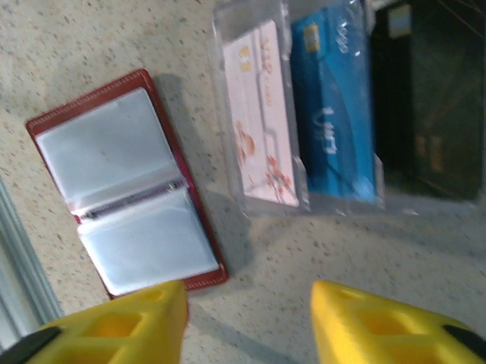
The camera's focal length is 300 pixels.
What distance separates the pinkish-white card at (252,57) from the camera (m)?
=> 0.148 m
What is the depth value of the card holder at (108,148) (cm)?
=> 20.3 cm
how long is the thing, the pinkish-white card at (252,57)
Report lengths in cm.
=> 8.6 cm
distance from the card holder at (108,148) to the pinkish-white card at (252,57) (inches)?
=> 4.6 in
